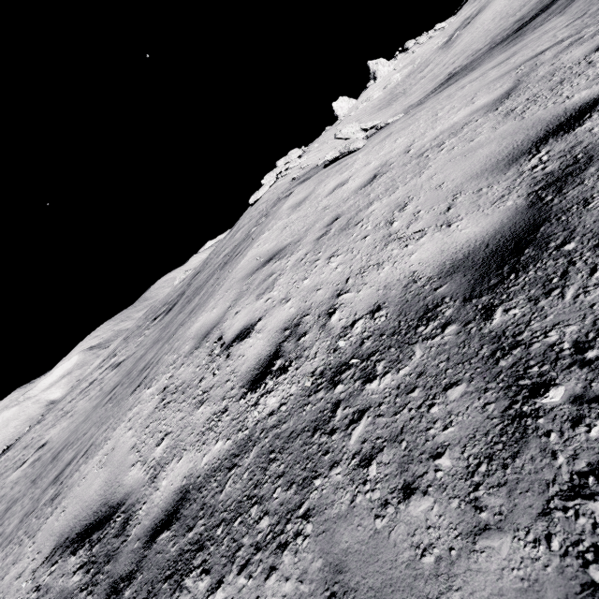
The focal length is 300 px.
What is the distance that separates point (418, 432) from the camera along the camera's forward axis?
1334mm

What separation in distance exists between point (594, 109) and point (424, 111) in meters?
5.68

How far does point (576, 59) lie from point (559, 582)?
18.5 feet

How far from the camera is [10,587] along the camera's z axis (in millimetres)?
3162

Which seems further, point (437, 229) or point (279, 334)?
point (279, 334)

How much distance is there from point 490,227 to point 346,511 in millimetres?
2167

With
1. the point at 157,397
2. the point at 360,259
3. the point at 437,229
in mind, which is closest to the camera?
the point at 437,229

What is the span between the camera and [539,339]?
1.28 m

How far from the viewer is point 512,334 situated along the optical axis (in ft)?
4.58

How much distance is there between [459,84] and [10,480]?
73.2 feet

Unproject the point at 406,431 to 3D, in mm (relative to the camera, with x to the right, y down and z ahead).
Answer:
(495, 612, 1384)

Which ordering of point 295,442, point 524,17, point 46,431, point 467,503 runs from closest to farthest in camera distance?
point 467,503 < point 295,442 < point 46,431 < point 524,17

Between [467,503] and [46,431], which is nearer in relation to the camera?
[467,503]

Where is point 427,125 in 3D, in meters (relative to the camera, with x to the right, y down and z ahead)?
(2.47, -3.36, 5.79)

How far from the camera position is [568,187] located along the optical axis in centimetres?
201

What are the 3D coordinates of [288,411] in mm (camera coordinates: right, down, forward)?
(-82, 850, 2277)

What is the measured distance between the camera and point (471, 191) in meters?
2.79

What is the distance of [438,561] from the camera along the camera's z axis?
0.93 meters

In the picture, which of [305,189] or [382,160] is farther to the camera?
[305,189]

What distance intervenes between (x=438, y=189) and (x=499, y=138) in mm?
842

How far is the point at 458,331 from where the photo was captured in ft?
5.47

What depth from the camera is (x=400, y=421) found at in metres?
1.46

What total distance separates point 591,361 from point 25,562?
539 cm
